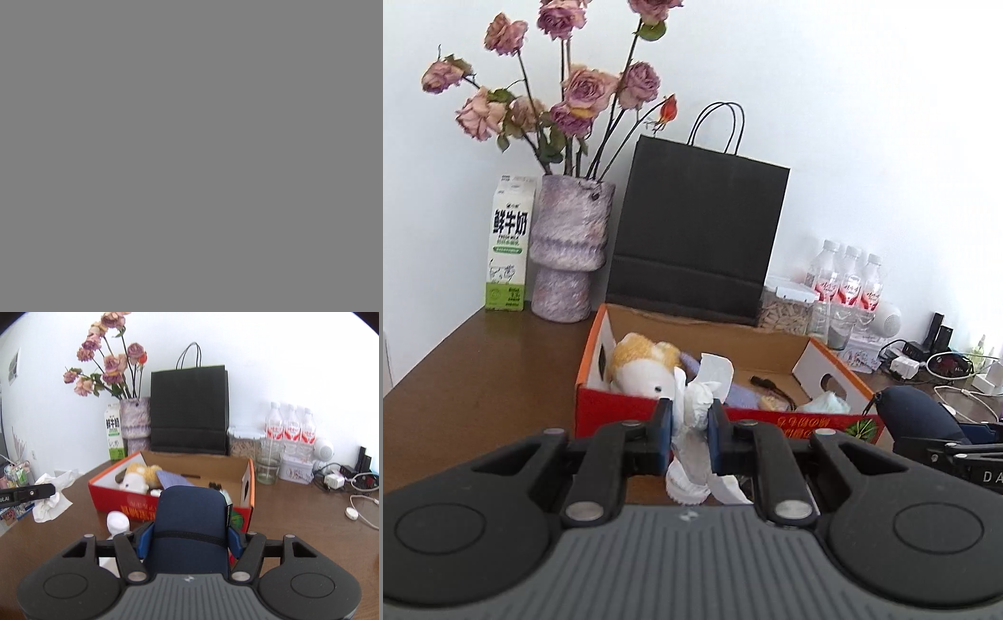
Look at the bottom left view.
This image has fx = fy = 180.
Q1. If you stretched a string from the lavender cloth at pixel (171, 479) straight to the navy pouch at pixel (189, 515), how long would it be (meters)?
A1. 0.306

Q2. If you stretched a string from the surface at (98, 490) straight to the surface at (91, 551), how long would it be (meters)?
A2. 0.290

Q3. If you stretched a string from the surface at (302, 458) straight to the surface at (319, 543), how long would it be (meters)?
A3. 0.320

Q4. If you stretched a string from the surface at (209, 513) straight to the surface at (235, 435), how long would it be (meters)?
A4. 0.414

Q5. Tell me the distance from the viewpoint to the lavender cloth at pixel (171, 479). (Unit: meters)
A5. 0.426

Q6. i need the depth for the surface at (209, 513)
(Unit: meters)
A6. 0.128

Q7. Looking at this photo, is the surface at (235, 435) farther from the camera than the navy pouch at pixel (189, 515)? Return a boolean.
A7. True

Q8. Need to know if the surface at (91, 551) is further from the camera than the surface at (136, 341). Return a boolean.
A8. False

